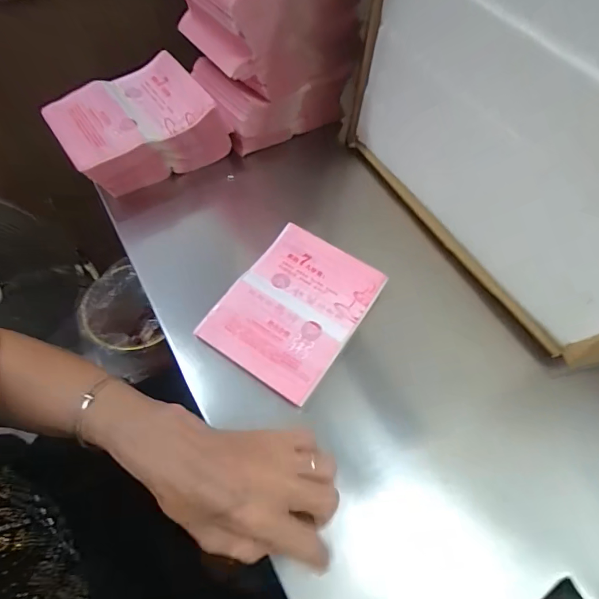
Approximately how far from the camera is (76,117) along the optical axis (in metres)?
0.454

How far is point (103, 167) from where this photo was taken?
42.1cm

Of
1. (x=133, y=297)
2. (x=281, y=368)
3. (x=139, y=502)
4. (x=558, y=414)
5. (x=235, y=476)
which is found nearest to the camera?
(x=235, y=476)

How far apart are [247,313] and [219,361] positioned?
0.524 m

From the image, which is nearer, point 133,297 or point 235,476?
point 235,476

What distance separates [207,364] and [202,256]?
0.804ft

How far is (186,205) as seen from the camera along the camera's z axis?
523mm

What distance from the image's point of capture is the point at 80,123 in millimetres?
448

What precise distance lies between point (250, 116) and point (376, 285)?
9.95 inches

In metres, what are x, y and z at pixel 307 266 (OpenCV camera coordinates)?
(0.009, -0.035, 0.434)

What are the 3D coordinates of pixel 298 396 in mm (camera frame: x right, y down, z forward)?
(-1, 87, 365)

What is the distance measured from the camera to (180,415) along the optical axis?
0.305 m

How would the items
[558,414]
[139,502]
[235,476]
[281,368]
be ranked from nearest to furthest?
1. [235,476]
2. [281,368]
3. [139,502]
4. [558,414]

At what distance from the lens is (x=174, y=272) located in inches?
30.70

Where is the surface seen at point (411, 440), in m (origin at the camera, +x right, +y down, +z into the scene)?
(0.195, 0.246, 0.712)

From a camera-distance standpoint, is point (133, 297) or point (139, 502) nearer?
point (139, 502)

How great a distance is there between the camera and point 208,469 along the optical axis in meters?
0.272

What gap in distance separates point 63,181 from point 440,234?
31.39 inches

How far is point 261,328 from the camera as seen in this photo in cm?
39.4

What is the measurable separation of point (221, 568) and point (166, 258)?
1.649 ft

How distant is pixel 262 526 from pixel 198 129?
39.5cm

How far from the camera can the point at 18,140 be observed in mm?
809
